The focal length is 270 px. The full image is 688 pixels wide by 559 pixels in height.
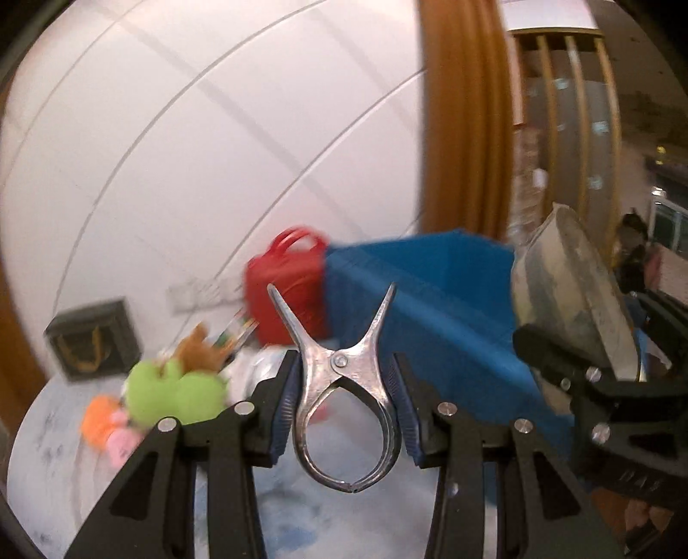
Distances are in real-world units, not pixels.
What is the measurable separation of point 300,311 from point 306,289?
57mm

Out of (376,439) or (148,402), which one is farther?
(376,439)

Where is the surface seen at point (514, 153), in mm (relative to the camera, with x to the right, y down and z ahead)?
(727, -584, 848)

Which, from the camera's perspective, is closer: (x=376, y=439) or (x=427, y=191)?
(x=376, y=439)

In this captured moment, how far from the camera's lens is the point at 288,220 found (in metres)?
0.704

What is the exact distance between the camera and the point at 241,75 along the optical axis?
1.549ft

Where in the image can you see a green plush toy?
(172, 391)

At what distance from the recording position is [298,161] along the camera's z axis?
0.648 meters

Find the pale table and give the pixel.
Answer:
(43,456)

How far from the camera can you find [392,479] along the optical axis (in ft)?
1.144

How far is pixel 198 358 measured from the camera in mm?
462

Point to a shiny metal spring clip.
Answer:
(339, 387)

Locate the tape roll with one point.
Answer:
(572, 292)

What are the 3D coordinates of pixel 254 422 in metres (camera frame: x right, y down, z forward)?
(-0.029, 0.043, 0.075)

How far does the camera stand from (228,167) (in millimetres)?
568

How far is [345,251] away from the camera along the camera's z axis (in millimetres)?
469

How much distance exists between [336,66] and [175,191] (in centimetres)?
56.9

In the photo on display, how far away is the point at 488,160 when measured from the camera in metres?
0.799

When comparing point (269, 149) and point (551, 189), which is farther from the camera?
point (551, 189)

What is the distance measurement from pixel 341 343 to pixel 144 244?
0.550 meters

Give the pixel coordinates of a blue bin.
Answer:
(452,301)

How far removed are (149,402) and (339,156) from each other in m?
0.750

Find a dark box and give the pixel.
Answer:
(92, 339)
